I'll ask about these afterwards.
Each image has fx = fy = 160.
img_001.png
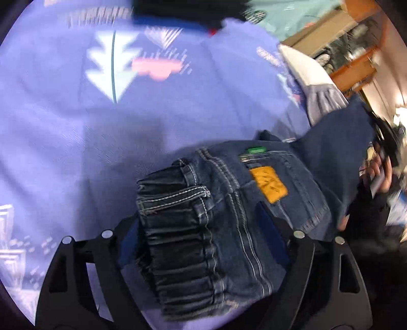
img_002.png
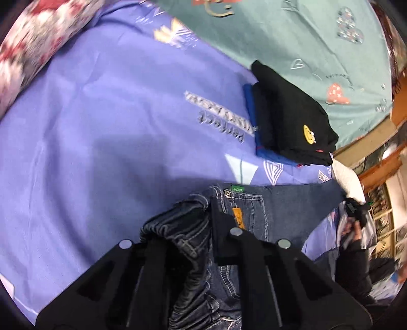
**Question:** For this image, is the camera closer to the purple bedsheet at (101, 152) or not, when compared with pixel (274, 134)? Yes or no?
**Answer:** Yes

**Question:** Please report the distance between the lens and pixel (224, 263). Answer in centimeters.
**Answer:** 6.7 cm

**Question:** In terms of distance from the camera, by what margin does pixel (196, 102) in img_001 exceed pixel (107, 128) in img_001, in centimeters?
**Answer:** 8.0 cm

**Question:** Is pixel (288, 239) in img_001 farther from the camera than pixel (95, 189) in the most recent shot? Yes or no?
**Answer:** No

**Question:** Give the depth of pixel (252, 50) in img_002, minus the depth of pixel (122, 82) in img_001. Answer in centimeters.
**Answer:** 17.6 cm

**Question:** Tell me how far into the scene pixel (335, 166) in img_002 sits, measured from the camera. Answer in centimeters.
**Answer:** 64.4 cm

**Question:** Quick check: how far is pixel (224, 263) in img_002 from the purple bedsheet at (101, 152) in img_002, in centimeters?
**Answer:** 17.4 cm

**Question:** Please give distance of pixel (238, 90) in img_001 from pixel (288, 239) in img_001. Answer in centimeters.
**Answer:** 30.4 cm

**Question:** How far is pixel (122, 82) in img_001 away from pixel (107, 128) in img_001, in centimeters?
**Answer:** 7.6 cm

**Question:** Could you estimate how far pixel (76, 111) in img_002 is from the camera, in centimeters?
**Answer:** 15.0 cm

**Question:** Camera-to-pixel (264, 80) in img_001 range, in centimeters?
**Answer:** 39.6 cm

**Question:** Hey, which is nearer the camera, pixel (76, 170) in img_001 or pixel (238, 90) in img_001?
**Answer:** Pixel (76, 170) in img_001

